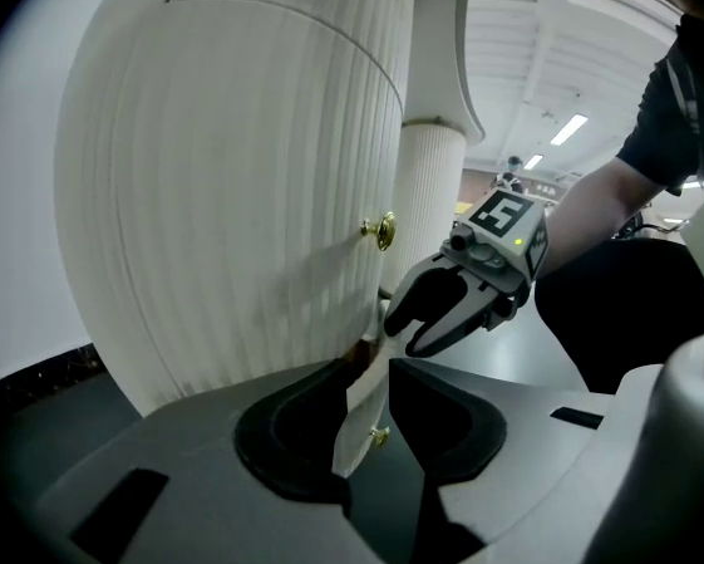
i need the depth for the point at (269,248)
(in centimeters)
8.7
What's the camera depth reading for the point at (417,155)? (in centimeters)
58.3
From the point at (236,246), how far is the point at (289,304)? (in centimeters)
4.4
Give me the range from the camera to the point at (444,269). (in centimeters)
19.4
Would you say the point at (447,102) or the point at (274,304) is farther from the camera?
point at (447,102)
